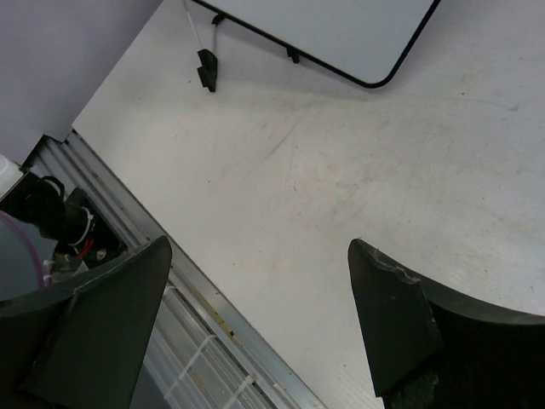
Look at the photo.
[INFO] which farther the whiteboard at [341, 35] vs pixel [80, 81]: Pixel [80, 81].
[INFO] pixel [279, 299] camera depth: 37.2 centimeters.
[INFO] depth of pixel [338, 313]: 33.8 centimeters.
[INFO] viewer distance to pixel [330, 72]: 44.4 centimeters.
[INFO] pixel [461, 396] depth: 6.7 centimeters.
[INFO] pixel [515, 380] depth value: 5.3 centimeters.
